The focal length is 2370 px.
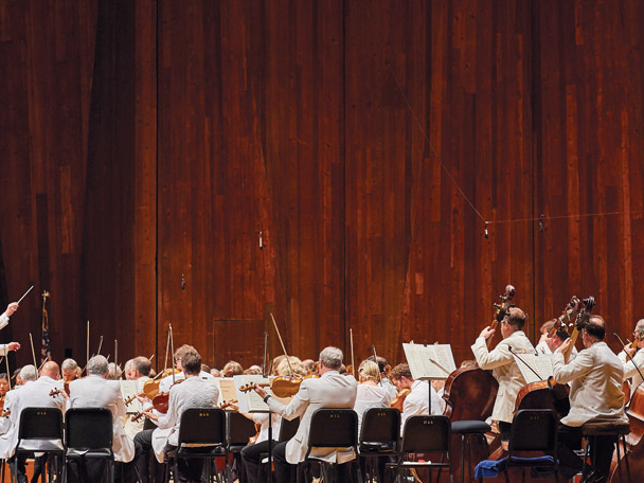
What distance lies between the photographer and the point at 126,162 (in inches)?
1078

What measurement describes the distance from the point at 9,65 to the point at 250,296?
394 cm

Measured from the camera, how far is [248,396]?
644 inches

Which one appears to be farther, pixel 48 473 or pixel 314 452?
pixel 48 473

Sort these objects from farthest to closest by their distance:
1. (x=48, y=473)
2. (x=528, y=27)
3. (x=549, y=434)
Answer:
(x=528, y=27), (x=48, y=473), (x=549, y=434)

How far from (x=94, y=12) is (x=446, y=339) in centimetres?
591

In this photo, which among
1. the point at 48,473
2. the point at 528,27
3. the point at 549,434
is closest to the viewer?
the point at 549,434

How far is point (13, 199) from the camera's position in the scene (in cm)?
2773

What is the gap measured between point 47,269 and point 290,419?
12333 mm

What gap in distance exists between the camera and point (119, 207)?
27.5 m

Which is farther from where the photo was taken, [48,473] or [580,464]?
[48,473]

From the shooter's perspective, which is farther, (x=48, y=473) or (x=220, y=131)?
(x=220, y=131)

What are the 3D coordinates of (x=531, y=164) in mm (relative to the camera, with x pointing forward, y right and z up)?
(24904, 2196, 806)

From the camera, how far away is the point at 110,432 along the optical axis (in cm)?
1579

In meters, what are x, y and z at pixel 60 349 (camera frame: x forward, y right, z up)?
(27.32, -3.00, -1.24)

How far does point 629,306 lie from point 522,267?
142cm

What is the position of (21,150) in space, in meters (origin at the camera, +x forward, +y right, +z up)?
(27.62, -3.48, 1.05)

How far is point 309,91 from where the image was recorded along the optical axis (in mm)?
26625

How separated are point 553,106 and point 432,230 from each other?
6.48 feet

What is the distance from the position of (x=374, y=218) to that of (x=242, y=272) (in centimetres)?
177

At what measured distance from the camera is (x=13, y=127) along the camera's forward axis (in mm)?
27591

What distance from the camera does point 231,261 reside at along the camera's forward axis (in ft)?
88.2

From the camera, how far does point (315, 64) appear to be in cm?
2661
